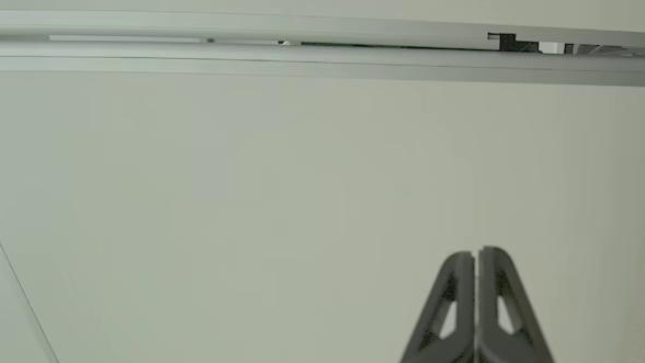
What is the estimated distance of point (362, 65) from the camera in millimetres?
684

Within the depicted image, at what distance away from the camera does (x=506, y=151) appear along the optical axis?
2.272 ft

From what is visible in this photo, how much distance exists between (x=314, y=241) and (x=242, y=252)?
4.45 inches

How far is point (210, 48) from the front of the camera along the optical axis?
2.381ft

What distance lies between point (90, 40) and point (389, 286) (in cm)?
50.1

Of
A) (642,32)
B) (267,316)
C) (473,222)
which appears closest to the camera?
(642,32)

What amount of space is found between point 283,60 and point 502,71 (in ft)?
0.891

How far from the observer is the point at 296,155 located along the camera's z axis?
0.761 metres

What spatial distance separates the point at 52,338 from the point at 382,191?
1.991 ft

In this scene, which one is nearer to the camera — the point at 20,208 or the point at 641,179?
the point at 641,179

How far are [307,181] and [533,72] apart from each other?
335 mm

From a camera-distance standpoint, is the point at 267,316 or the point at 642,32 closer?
the point at 642,32

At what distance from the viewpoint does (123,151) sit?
0.803 metres

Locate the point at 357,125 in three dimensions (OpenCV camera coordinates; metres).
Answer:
(0.044, -0.072, 0.713)

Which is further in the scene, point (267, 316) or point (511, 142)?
point (267, 316)

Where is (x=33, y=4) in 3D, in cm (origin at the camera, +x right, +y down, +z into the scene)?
(-33.0, -20.6, 75.2)

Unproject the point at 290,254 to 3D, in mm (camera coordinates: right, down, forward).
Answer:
(-47, 111, 851)

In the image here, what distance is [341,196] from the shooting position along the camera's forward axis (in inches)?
30.27

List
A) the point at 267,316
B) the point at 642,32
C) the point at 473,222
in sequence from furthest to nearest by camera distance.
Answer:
the point at 267,316, the point at 473,222, the point at 642,32

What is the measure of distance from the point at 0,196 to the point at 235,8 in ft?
1.456

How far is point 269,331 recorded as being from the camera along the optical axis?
3.025 ft

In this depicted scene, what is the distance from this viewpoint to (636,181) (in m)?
0.655

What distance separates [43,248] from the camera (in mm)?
907
